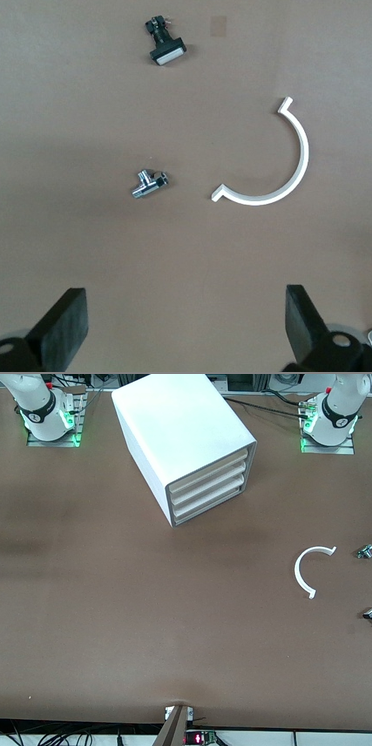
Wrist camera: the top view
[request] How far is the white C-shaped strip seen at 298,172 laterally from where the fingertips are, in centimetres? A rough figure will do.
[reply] Should be 15 centimetres to the right.
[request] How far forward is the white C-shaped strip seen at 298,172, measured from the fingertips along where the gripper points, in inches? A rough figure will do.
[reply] It's 14 inches.
